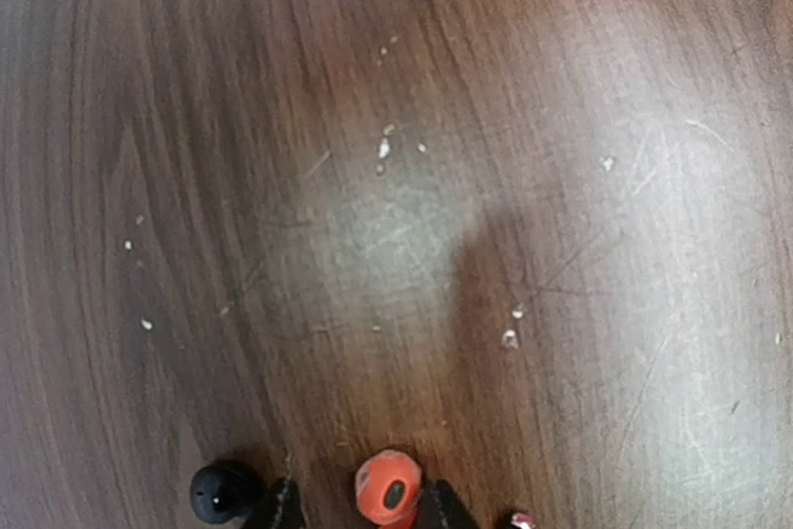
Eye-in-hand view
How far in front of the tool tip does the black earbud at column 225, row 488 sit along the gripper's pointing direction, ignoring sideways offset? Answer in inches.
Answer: 0.2 in
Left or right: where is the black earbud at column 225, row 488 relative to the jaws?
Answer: left
